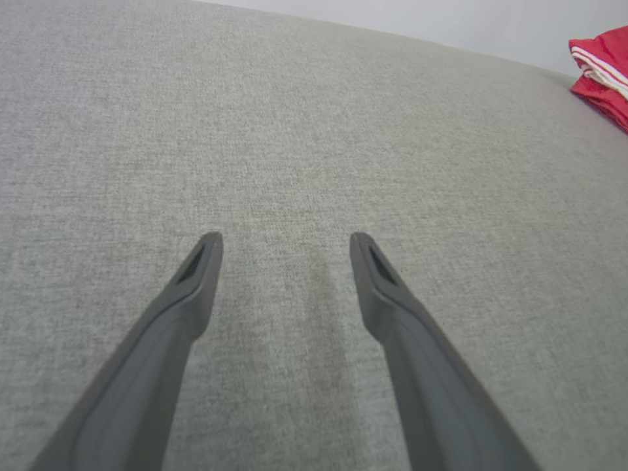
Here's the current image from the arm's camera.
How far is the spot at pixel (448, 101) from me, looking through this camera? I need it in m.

0.238 m.

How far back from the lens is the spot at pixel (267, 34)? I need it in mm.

230 mm.

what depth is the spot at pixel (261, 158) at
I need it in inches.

5.6 in.

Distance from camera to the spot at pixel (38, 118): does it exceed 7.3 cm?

Yes.

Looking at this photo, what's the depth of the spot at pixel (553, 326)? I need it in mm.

140 mm.

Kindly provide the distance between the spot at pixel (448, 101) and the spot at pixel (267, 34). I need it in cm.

14.1 cm.

